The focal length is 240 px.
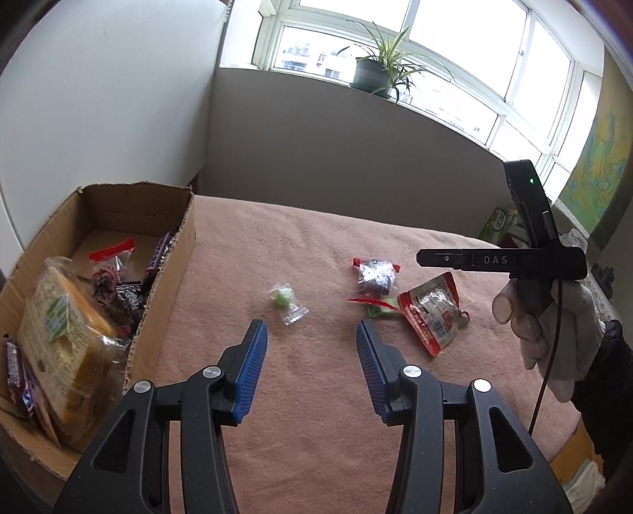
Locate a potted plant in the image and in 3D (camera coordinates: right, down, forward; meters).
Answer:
(376, 75), at (0.196, -0.570, 0.560)

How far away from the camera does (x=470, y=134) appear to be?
128.0cm

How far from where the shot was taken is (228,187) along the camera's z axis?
73.7cm

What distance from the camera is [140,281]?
0.175 metres

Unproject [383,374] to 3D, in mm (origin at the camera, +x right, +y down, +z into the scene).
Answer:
(25, 39, 76)

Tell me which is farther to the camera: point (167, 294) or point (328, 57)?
point (328, 57)

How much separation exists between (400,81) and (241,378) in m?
0.675

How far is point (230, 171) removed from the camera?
0.700 meters

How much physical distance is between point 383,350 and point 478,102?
1.882 meters

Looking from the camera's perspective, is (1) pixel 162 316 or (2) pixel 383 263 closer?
(1) pixel 162 316

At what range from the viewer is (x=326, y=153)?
67.6 centimetres

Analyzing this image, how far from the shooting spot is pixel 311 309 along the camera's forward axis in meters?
0.227

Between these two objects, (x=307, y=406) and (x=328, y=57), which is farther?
(x=328, y=57)

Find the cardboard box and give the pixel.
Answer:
[185,253]

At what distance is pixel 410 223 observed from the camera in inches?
33.61

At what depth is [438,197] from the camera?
0.778 meters

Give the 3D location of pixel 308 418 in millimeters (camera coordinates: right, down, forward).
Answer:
(-3, 117, 156)

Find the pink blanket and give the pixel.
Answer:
(316, 245)

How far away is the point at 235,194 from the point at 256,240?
55.1cm

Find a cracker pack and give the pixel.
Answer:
(52,324)

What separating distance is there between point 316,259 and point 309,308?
0.068 metres
